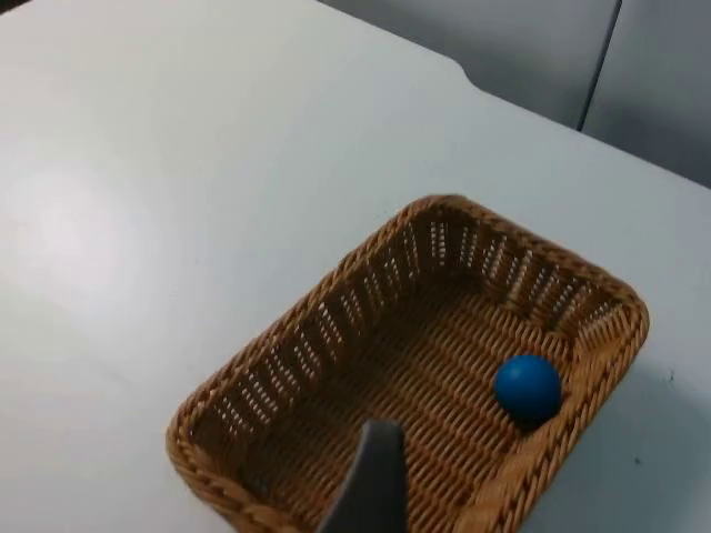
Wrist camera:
Of point x=76, y=309 and point x=361, y=143, the one in front from the camera's view is point x=76, y=309.
The camera depth at the basket at x=299, y=310 is 47 cm.
Judging by eye, point x=62, y=69 is 74 cm from the camera.
The distance between the camera and point x=67, y=19 comes out to 81 cm.
Straight-line distance, point x=361, y=143 to the basket at x=299, y=310: 26 cm.
Measured from the camera, the closer of point x=410, y=143 and point x=431, y=211 is point x=431, y=211.
The camera sees point x=613, y=403 at a depth of 49 cm.
